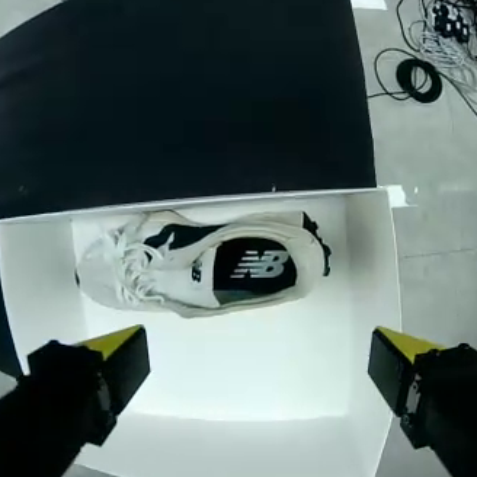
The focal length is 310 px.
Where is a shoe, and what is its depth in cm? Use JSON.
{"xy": [166, 261], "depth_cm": 27.1}
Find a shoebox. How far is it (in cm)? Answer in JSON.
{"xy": [259, 402], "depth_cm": 35.9}
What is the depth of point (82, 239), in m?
0.371
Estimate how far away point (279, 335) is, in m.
0.354
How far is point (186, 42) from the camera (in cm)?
35.1
